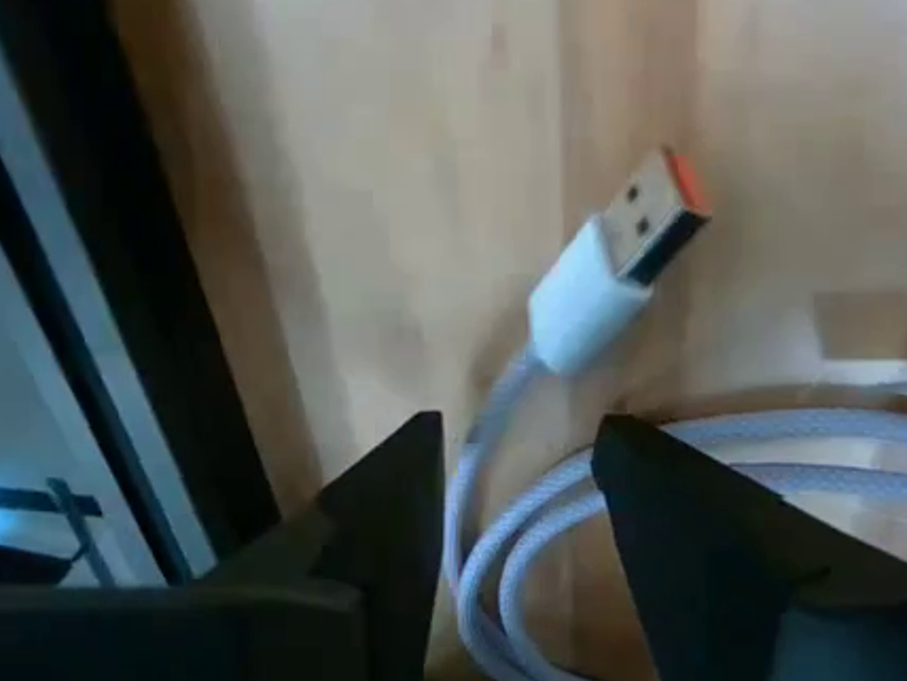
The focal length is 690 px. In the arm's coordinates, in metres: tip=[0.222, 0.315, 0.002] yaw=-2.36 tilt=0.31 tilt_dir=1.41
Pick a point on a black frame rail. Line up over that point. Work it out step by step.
Black frame rail: pixel (98, 298)
Going straight down, the gripper lands at: (528, 438)
Gap right in the picture ≈ -0.057 m
Gap up in the picture ≈ 0.027 m
Picture right, in the arm's axes = (cos(yaw), sin(yaw)) = (cos(-2.36), sin(-2.36)) = (-0.710, -0.704)
Picture up, in the arm's axes = (-sin(yaw), cos(yaw)) = (0.704, -0.710)
Move = gap right * picture right + gap up * picture up = -0.057 * (-0.710, -0.704) + 0.027 * (0.704, -0.710) = (0.059, 0.021) m
Goal = tip + move = (0.222, 0.315) + (0.059, 0.021) = (0.281, 0.336) m
Length of the move = sqrt(0.059^2 + 0.021^2) = 0.063 m
Lined up already (within 0.02 m)? 0.063 >= 0.02, so no
